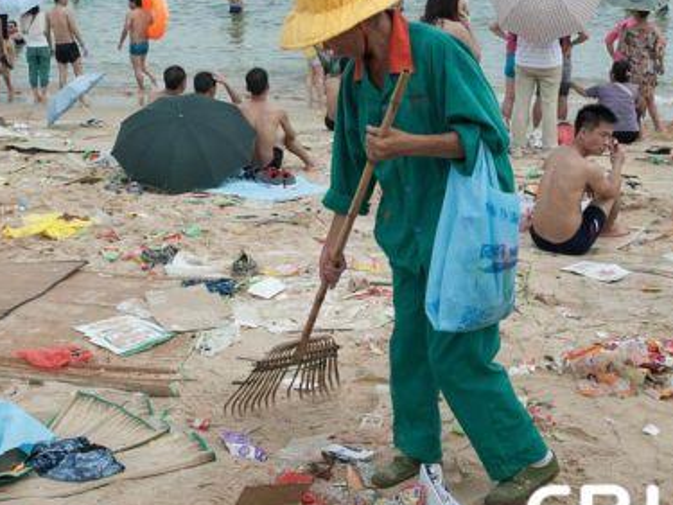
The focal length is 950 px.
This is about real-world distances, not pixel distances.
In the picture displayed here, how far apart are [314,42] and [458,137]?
523mm

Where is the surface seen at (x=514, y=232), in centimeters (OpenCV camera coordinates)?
(57, -6, 304)

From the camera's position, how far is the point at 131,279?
18.9ft

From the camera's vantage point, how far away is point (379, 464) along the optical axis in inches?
145

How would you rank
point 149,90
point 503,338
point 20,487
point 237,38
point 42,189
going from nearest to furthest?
point 20,487 < point 503,338 < point 42,189 < point 149,90 < point 237,38

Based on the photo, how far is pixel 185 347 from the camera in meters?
4.79

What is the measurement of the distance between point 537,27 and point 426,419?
582 centimetres

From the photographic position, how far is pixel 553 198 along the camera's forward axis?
6189 millimetres

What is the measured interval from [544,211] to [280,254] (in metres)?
1.77

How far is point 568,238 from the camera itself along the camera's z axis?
628 cm

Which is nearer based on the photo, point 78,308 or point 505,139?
point 505,139

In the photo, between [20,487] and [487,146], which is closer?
[487,146]

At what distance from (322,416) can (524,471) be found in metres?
1.11

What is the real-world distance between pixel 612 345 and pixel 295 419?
5.30 ft

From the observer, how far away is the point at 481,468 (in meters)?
3.63

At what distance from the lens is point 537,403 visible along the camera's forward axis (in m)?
4.14

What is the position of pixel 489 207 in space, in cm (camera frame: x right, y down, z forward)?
(47, -14, 294)

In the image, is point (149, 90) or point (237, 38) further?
point (237, 38)

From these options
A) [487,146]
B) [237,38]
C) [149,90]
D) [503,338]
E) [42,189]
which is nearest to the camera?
[487,146]

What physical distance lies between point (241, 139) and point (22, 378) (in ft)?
12.8

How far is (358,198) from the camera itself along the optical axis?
10.8 feet

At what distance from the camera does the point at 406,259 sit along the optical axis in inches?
126

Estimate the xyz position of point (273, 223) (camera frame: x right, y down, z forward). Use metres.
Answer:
(-0.47, -0.21, 7.03)
